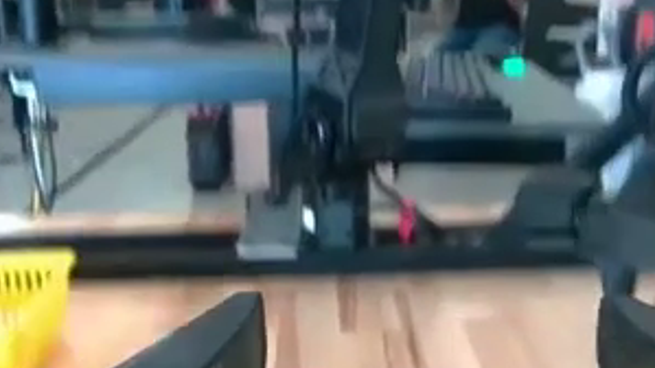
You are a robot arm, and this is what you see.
depth reading for the surface at x=561, y=362 (centimeters):
44.4
depth reading for the surface at x=395, y=33 (centimeters):
53.7
depth reading for the surface at x=176, y=244 (centimeters):
62.4
